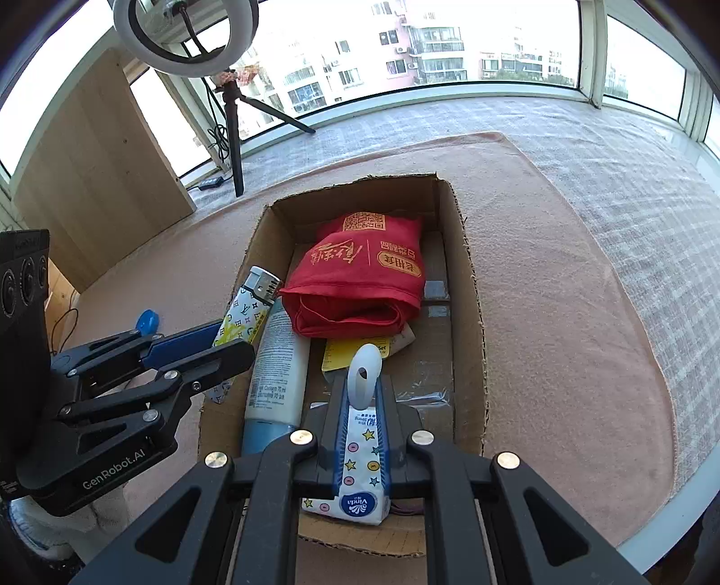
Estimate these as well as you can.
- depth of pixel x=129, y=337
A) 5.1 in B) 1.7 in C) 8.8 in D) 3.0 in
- A
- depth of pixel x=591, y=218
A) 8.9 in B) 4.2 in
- A
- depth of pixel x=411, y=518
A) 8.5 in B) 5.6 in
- B
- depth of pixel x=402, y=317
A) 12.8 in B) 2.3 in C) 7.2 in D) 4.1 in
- C
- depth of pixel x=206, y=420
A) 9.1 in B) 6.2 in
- B
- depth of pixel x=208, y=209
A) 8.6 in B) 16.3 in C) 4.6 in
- B
